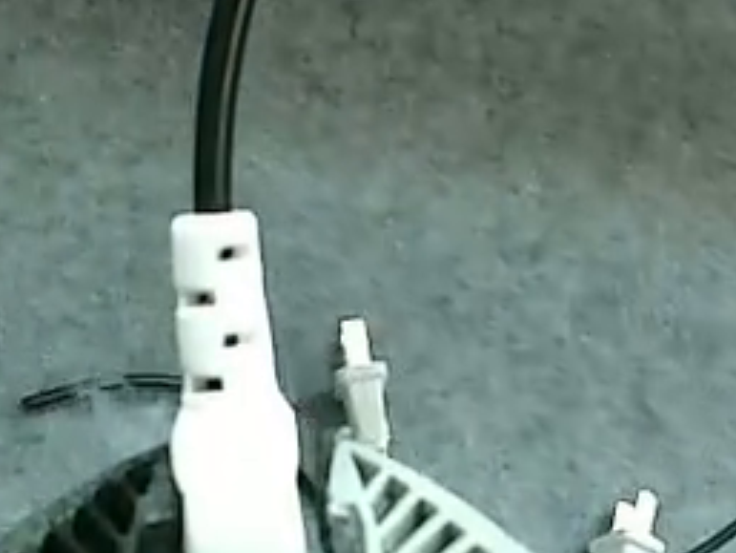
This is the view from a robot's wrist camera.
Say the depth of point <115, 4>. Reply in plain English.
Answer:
Looking through the camera, point <115, 4> is about 15.9 inches away.
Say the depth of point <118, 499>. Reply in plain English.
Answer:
Looking through the camera, point <118, 499> is about 4.7 inches away.
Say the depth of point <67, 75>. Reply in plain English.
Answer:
Looking through the camera, point <67, 75> is about 15.2 inches away.
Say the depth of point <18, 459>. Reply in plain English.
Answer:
Looking through the camera, point <18, 459> is about 13.2 inches away.
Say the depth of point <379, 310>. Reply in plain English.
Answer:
Looking through the camera, point <379, 310> is about 16.0 inches away.
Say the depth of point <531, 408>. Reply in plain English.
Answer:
Looking through the camera, point <531, 408> is about 16.6 inches away.
